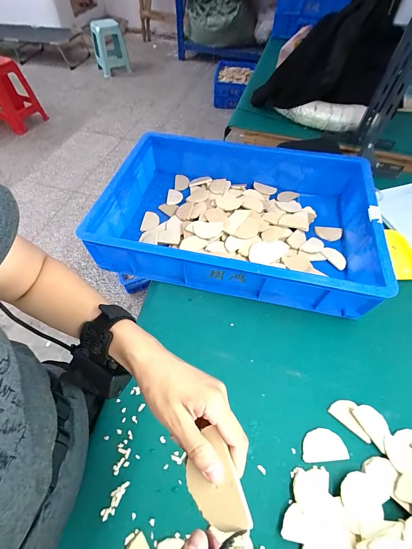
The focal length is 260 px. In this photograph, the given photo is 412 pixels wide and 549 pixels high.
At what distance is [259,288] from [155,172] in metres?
0.480

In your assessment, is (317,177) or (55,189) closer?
(317,177)

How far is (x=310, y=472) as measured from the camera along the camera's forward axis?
0.396 m

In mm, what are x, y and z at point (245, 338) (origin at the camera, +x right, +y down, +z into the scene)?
(80, 129, 519)

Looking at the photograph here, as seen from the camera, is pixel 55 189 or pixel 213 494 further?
pixel 55 189

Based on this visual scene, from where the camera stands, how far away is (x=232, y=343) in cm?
51.7

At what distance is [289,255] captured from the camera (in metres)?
0.603

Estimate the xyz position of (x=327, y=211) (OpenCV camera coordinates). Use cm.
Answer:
(35.0, -18.2, 74.7)

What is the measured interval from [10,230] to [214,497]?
27.4 centimetres

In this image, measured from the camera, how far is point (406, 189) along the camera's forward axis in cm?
76.6

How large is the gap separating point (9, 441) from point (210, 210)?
1.928ft

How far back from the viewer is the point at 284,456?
1.351 feet

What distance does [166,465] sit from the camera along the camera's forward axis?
40.1cm

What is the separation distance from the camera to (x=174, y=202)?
730 mm

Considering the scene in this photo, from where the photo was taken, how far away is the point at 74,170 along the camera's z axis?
206.4 centimetres

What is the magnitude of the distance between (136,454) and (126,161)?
0.649m

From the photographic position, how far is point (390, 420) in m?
0.441

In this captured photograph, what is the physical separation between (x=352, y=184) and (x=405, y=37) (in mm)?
430

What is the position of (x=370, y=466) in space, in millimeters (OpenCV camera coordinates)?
(252, 294, 398)

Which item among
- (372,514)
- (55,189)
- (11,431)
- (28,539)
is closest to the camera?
(11,431)

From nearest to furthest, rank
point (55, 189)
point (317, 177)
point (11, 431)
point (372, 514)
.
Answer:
1. point (11, 431)
2. point (372, 514)
3. point (317, 177)
4. point (55, 189)

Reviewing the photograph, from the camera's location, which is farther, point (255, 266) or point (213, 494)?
point (255, 266)

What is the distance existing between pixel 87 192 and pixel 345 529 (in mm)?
2141
